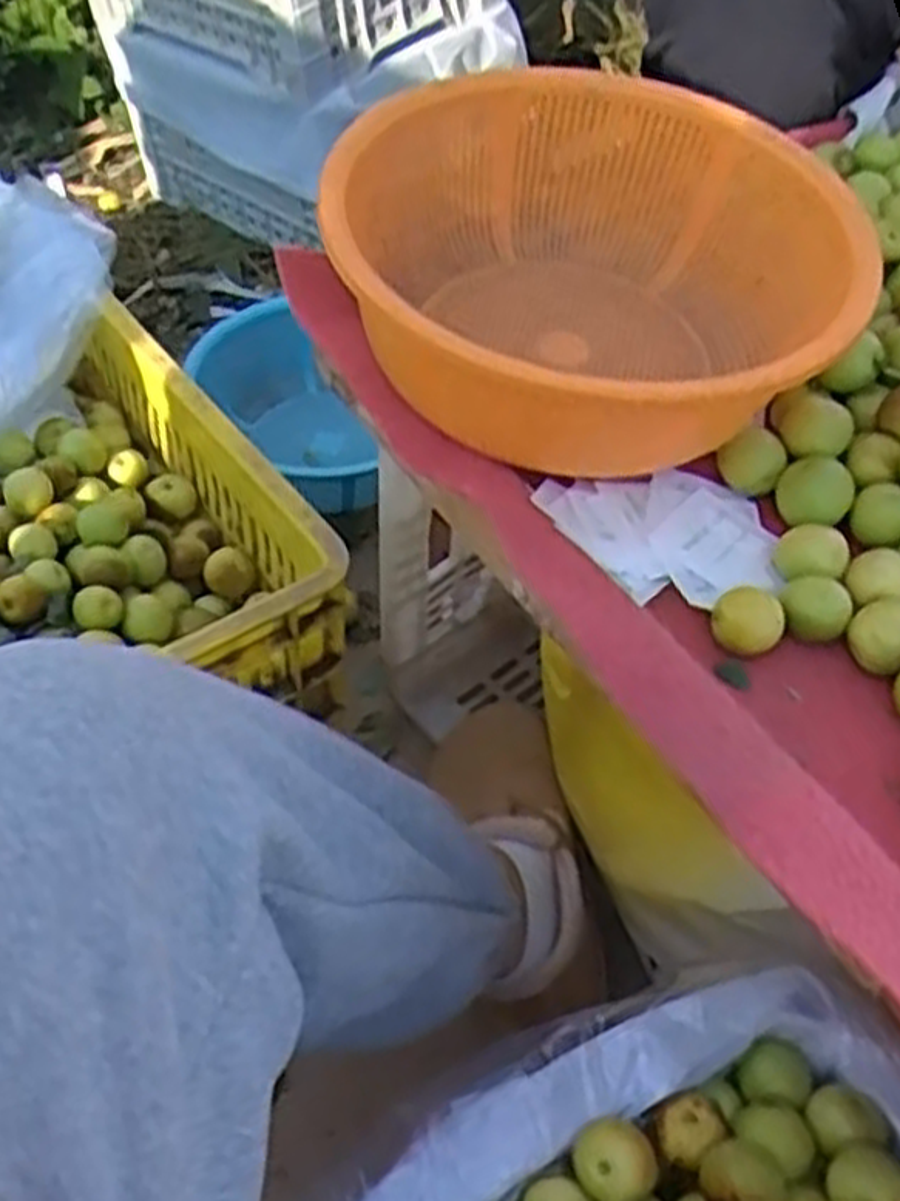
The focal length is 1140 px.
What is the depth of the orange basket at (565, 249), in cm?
59.0
